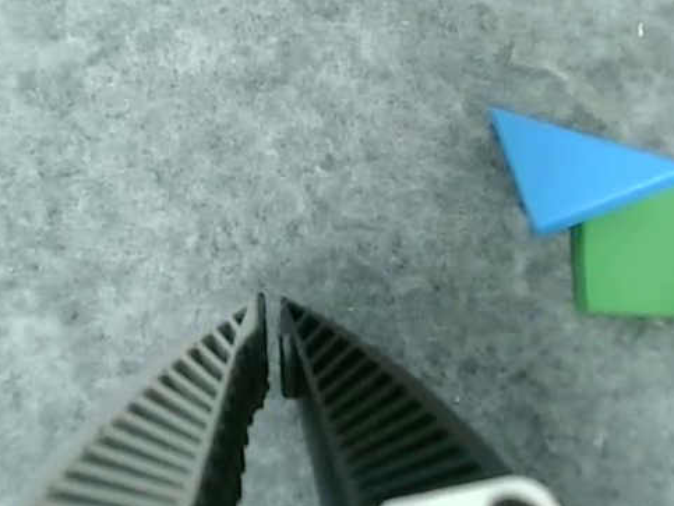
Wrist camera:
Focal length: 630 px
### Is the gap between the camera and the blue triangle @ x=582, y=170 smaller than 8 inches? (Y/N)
Y

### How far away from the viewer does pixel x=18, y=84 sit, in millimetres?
151 millimetres

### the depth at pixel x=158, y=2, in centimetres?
16 centimetres

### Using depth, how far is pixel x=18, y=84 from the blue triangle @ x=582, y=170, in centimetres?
13 centimetres

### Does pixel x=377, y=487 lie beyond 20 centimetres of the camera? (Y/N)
N

